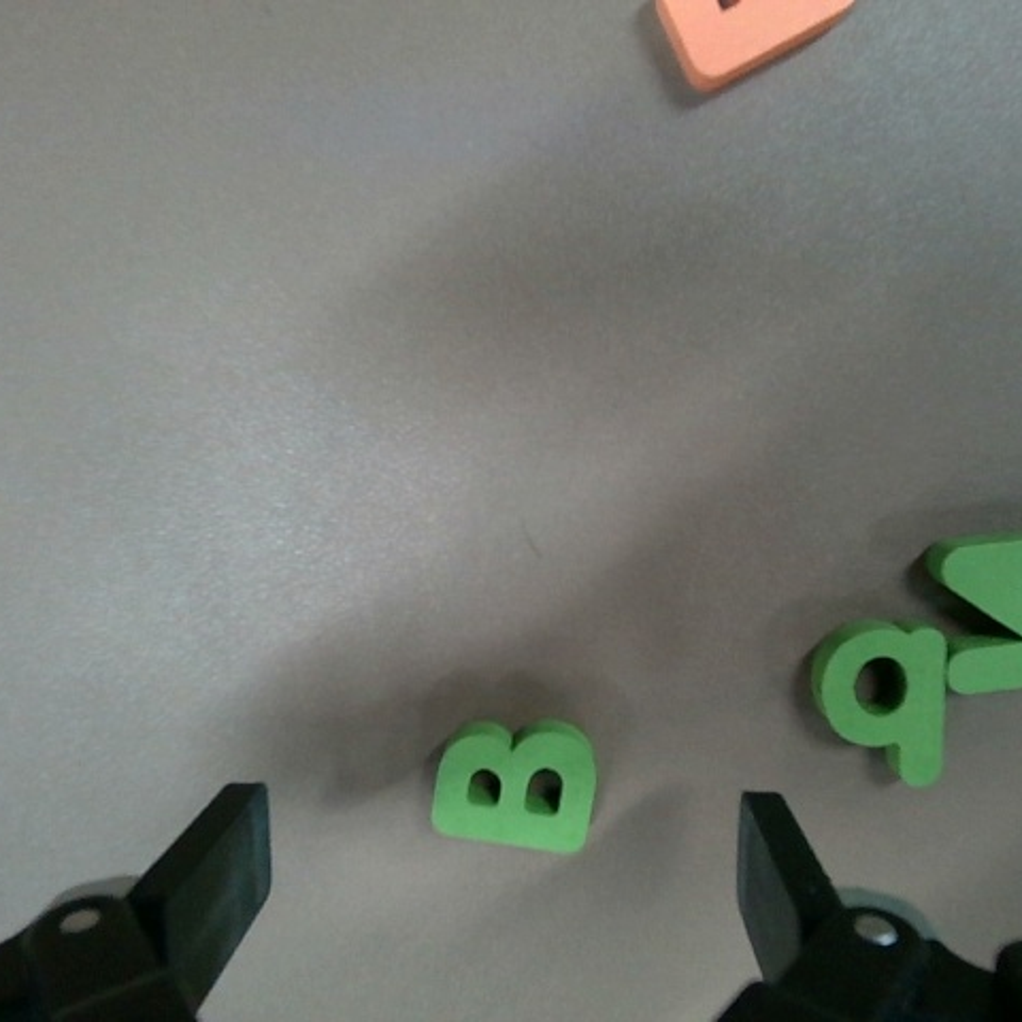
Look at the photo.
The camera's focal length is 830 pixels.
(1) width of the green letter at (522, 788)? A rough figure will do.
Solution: Maybe 3 cm.
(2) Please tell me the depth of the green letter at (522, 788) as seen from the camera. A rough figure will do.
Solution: I'd say 16 cm.
